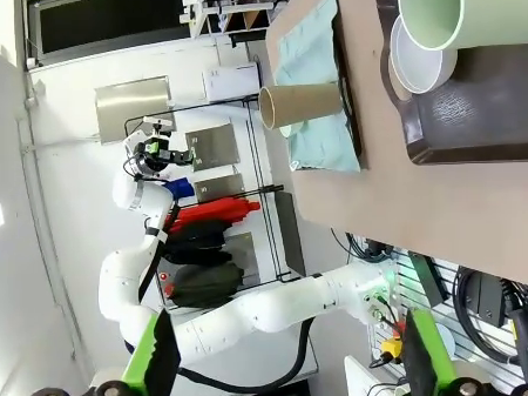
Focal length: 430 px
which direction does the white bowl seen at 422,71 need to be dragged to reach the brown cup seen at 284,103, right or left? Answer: left
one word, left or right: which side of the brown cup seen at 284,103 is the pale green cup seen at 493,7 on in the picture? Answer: right
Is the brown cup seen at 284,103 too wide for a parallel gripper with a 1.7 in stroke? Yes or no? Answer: yes
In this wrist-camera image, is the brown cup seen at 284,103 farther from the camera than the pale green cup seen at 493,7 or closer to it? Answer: farther
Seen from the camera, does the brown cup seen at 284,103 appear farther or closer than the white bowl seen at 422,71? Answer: farther
